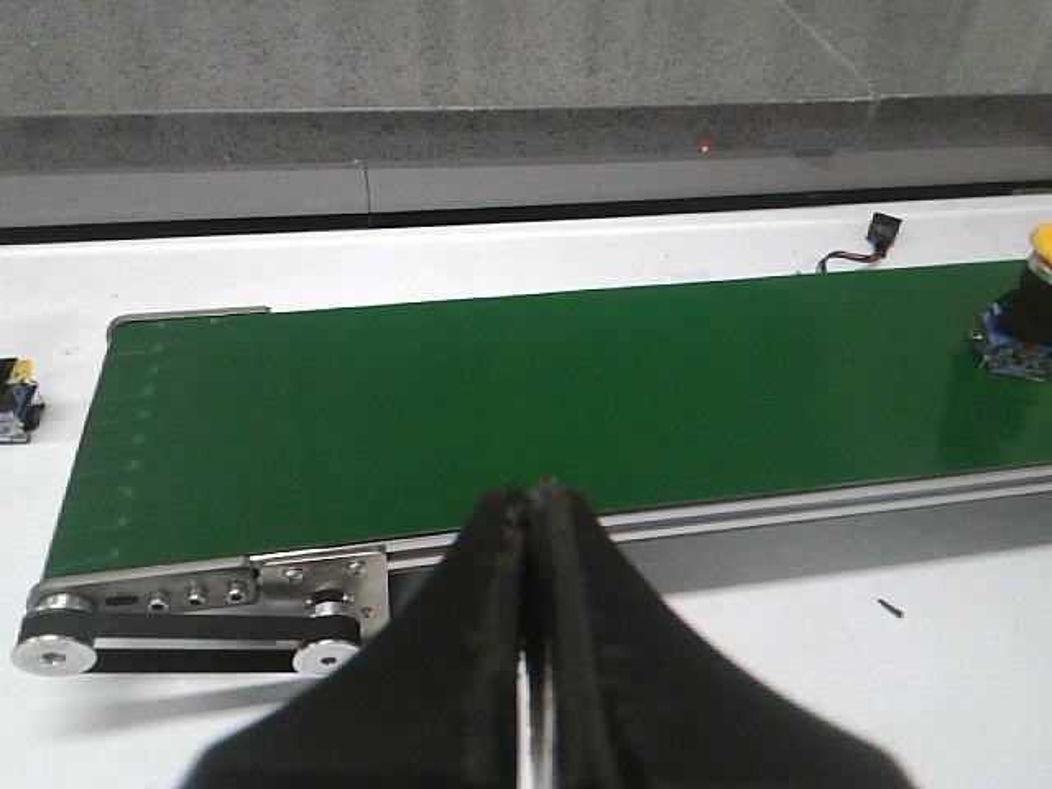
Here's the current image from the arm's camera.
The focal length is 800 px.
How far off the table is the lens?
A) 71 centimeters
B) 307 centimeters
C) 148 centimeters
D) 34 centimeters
D) 34 centimeters
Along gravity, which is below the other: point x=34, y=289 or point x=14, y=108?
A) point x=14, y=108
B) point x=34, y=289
B) point x=34, y=289
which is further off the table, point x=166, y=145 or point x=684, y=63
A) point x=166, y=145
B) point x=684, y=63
B) point x=684, y=63
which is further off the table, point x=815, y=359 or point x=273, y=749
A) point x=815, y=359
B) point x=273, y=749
B) point x=273, y=749
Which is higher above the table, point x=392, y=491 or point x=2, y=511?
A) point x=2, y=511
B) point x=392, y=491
B) point x=392, y=491
